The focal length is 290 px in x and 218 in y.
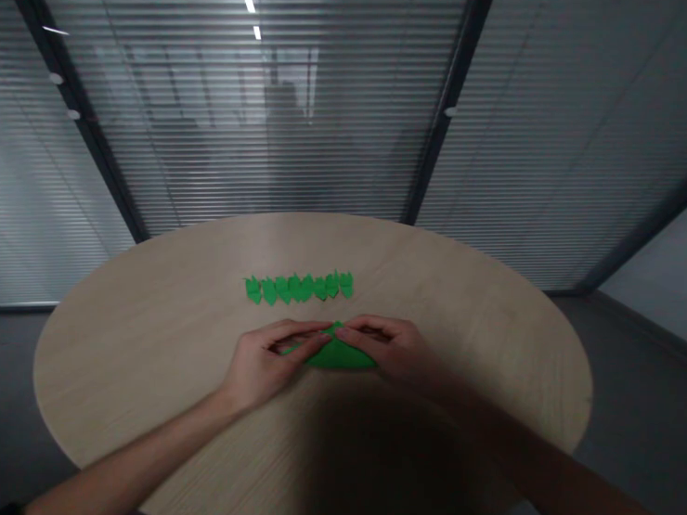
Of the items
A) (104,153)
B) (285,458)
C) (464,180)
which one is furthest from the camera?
(464,180)

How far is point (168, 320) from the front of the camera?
404mm

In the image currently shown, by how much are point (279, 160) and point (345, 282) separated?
5.780ft

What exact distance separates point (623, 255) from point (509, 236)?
65.8cm

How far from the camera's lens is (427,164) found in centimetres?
112.0

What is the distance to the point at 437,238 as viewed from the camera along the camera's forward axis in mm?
796

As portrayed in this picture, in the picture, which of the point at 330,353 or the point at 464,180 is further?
the point at 464,180

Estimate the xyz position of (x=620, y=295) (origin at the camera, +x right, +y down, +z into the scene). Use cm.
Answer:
(139.6, 26.7, 175.8)

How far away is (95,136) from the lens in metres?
0.814

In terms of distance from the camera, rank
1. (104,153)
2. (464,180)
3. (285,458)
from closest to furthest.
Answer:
(285,458) < (104,153) < (464,180)

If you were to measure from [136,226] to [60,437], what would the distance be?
1.044m

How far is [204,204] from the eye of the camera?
5.272ft

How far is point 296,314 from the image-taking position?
18.30 inches

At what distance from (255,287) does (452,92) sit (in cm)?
97.6

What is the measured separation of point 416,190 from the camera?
1.171 m

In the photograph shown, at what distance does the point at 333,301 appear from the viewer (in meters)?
0.504

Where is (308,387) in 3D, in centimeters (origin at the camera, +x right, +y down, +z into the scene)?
(-4.2, 20.5, 33.1)

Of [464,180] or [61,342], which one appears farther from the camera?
[464,180]

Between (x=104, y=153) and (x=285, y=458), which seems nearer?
(x=285, y=458)

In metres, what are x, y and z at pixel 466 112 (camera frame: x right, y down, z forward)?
(0.375, -0.606, 1.032)

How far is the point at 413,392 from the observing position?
34.4 cm

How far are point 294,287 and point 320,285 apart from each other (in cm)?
4.8

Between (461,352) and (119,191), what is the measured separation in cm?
119.6
